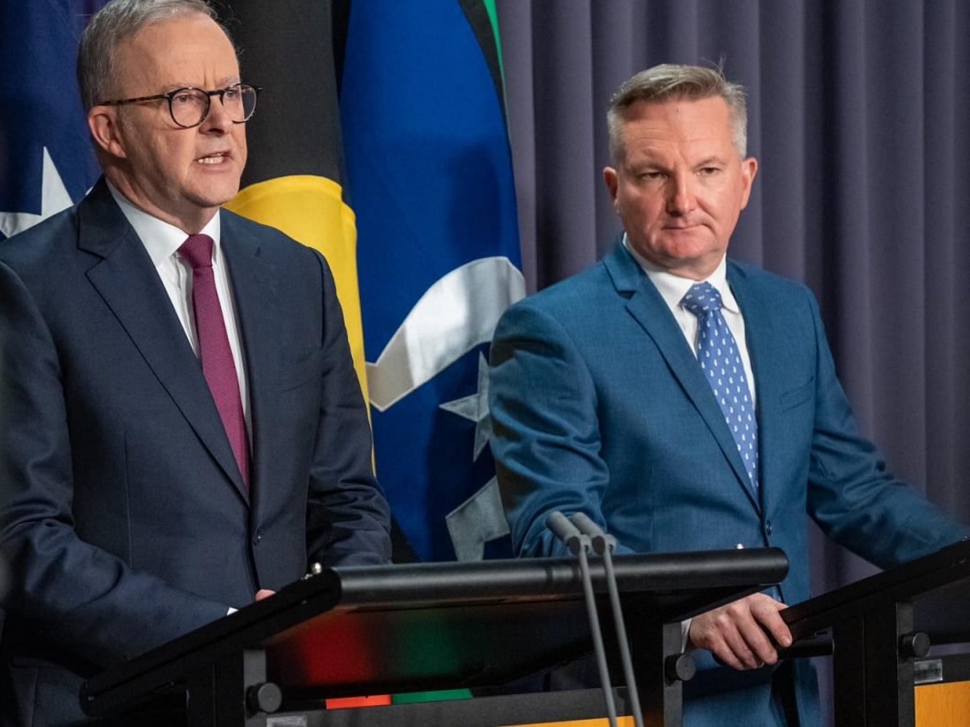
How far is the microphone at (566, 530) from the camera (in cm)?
329.3
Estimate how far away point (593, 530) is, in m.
3.297
